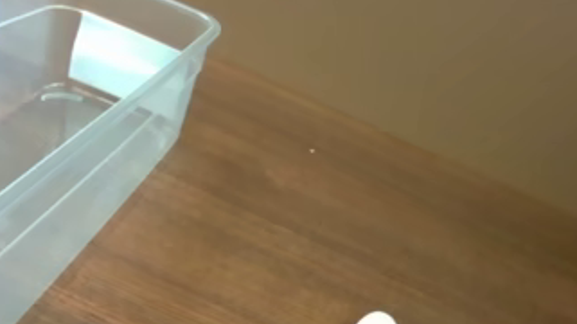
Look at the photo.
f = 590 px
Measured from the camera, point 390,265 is 427 mm away.
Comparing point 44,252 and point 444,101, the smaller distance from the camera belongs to point 44,252.
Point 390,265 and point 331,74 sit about 258 mm from each other.
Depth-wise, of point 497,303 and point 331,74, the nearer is point 497,303.
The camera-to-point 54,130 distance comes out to 434 mm.
